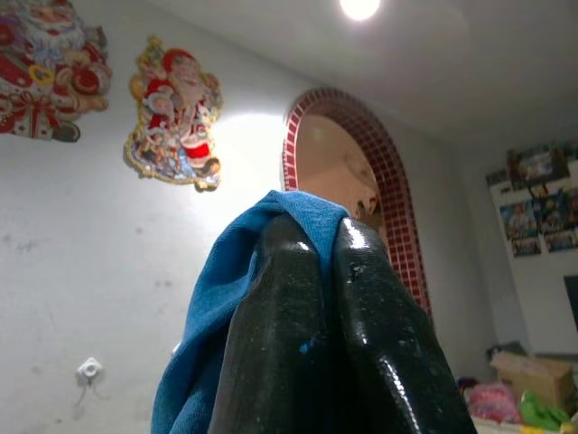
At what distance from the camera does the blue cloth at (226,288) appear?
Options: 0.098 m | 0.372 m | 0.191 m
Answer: 0.098 m
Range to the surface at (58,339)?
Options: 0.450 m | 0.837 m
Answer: 0.837 m
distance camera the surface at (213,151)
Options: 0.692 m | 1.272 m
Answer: 1.272 m
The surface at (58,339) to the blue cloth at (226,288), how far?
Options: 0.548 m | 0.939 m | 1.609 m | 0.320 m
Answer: 0.939 m
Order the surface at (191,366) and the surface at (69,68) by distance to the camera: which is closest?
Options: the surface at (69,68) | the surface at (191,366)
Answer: the surface at (191,366)
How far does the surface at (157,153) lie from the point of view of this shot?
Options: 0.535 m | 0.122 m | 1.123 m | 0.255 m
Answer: 1.123 m
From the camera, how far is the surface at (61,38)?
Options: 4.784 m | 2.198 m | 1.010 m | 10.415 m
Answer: 1.010 m
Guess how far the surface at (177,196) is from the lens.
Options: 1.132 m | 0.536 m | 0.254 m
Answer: 1.132 m
